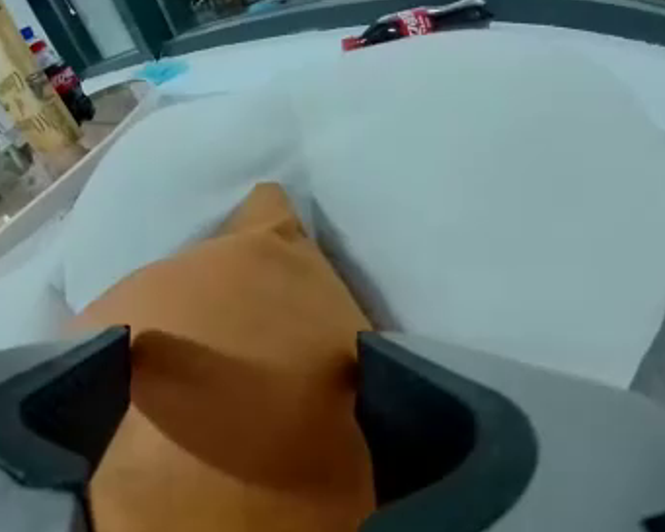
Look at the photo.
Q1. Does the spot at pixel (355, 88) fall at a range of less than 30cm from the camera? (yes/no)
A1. yes

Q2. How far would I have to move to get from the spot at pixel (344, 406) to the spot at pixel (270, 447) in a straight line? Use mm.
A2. 27mm

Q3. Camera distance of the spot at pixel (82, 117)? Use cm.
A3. 31.1cm

